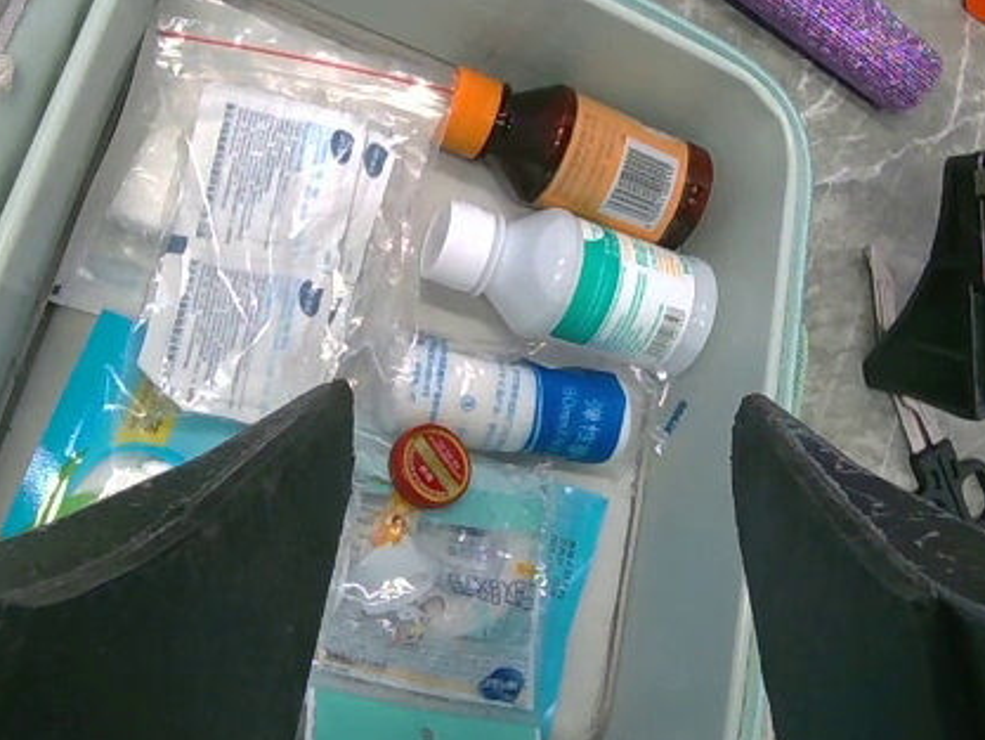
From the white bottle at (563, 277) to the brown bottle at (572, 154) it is 0.04 m.
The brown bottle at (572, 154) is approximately 0.04 m in width.
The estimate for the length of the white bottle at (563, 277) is 0.10 m.
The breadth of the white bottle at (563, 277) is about 0.04 m.
